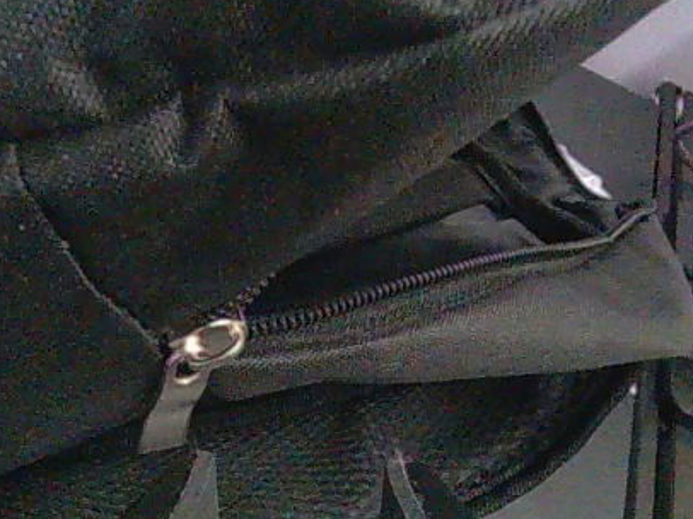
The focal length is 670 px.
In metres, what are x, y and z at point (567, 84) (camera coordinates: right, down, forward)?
(0.188, -0.149, 0.589)

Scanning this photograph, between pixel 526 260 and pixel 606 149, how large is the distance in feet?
1.401

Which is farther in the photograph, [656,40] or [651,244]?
[656,40]

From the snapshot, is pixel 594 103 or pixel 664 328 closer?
pixel 664 328

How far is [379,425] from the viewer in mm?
180

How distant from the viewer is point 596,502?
311 mm

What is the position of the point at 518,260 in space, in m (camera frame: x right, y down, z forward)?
(0.036, 0.000, 0.145)

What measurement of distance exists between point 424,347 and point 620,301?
0.193 feet

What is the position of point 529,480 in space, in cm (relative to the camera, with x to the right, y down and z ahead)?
(5.2, 6.3, 19.5)

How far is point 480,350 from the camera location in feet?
0.440

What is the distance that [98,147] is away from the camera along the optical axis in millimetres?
71

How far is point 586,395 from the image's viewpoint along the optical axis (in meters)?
0.191

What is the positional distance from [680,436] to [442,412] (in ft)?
0.743

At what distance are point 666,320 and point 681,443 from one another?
0.225m

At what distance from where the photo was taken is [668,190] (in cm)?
51.8

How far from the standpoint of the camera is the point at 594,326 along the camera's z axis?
0.150m

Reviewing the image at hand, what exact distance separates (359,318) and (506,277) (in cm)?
3.7

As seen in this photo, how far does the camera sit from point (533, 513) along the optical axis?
0.296 metres

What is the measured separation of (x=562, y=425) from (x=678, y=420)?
20.3 centimetres

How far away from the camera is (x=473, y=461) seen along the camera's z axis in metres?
0.183
